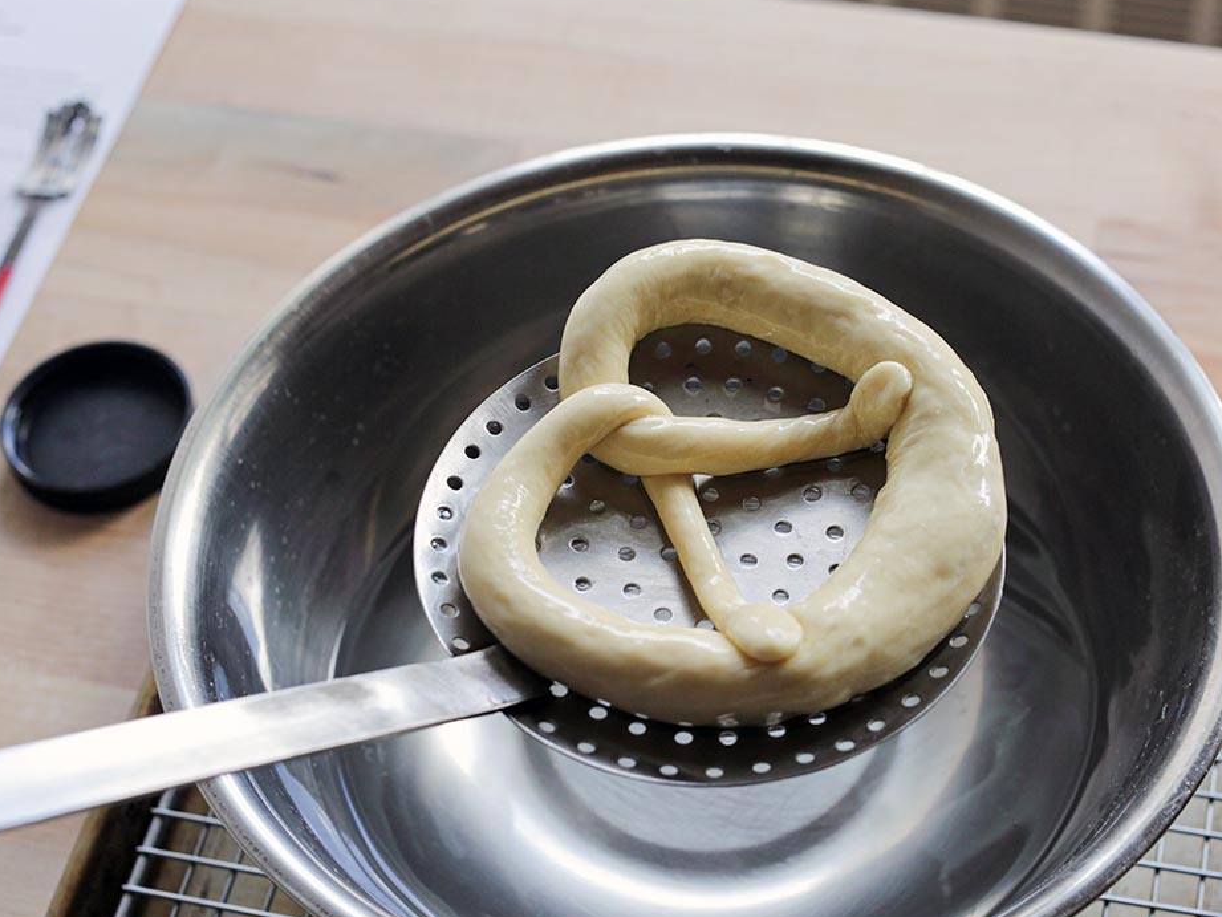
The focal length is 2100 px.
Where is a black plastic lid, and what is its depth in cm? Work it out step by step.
Pixel: (96, 426)
Endpoints: (12, 469), (186, 380)
Size in the image = sqrt((186 - 12)^2 + (469 - 380)^2) = 195 px
Actual size: about 5.6 cm
Depth = focal length * actual size / size in the image = 2100 * 5.6 / 195 = 60.3 cm
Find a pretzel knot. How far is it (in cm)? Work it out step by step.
Pixel: (665, 451)
Endpoints: (461, 575), (990, 422)
Size in the image = sqrt((990 - 461)^2 + (575 - 422)^2) = 551 px
Actual size: about 13.2 cm
Depth = focal length * actual size / size in the image = 2100 * 13.2 / 551 = 50.3 cm
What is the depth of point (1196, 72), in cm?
68.6
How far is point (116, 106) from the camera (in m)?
0.690
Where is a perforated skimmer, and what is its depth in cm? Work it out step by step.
Pixel: (648, 568)
Endpoints: (457, 430), (940, 693)
Size in the image = sqrt((940 - 457)^2 + (693 - 430)^2) = 550 px
Actual size: about 13.5 cm
Depth = focal length * actual size / size in the image = 2100 * 13.5 / 550 = 51.5 cm
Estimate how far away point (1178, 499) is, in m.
0.520
